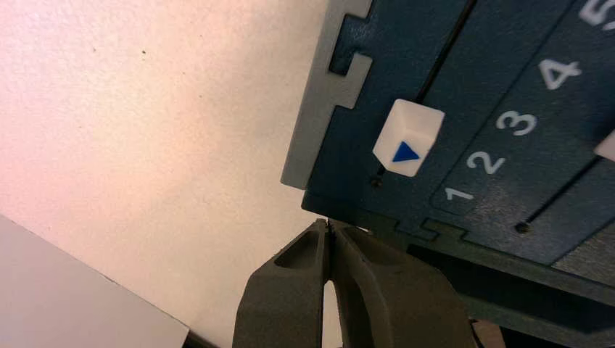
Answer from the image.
Input: Less than 67 cm between the lens and pixel column 162, row 238?
Output: yes
Input: Is pixel column 441, row 231 in front of pixel column 148, row 237, as seen from the camera?
Output: yes
Input: How far into the scene is pixel column 344, row 27, counting from the camera in centimeters? Just the number.
Output: 8.6
Input: What distance is there between pixel column 189, row 302 and pixel column 441, row 231 in centimeters? Just the number.
Output: 35.5
Input: Which is the closer of the two, pixel column 387, row 214 or pixel column 209, row 60?
Output: pixel column 387, row 214
Input: How far do you reckon pixel column 162, row 238 is from pixel column 387, row 214 in centimeters? Just the number.
Output: 26.0
Input: Depth estimate for pixel column 189, row 302, please. I need it in centimeters. Just the number.
Output: 38.5
